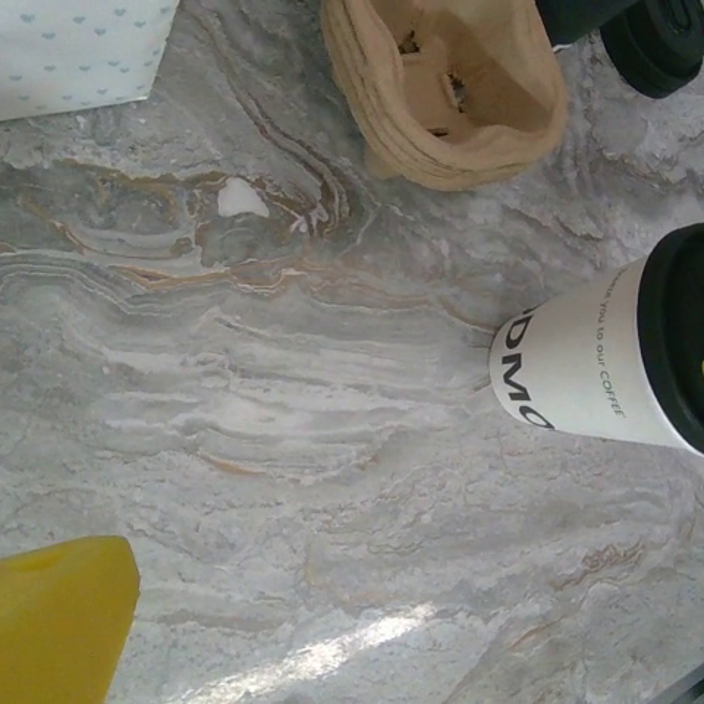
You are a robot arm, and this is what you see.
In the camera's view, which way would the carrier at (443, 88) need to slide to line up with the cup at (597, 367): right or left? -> Right
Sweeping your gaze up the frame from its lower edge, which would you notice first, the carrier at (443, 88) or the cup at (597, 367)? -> The cup
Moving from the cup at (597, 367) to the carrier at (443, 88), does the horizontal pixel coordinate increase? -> No
